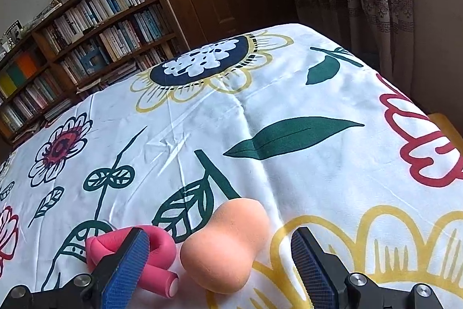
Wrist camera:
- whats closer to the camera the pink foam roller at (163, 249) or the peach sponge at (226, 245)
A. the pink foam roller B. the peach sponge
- B
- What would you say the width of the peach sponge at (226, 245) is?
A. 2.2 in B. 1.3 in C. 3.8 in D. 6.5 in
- B
